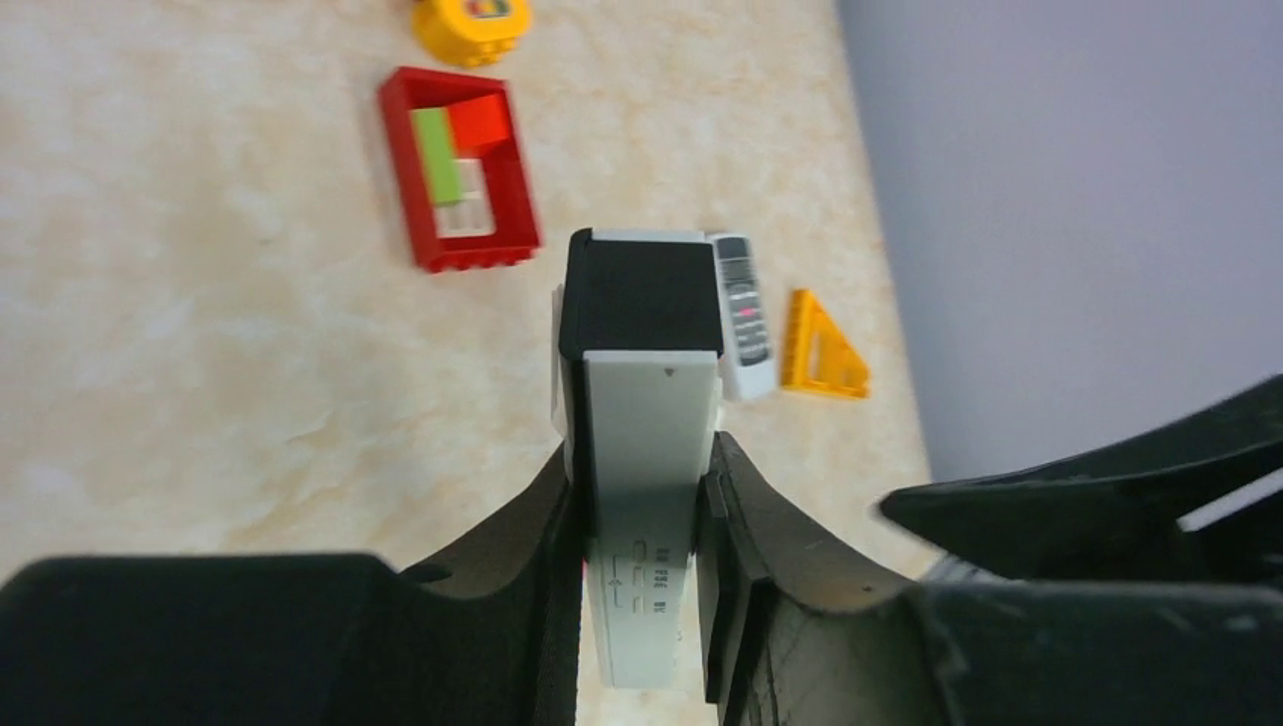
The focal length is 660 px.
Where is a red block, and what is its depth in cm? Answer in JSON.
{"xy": [416, 89], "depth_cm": 33.6}
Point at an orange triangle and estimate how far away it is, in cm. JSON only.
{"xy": [822, 366], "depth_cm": 61.6}
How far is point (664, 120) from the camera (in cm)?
51.2
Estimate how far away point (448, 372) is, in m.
0.357
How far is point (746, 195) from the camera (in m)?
0.578
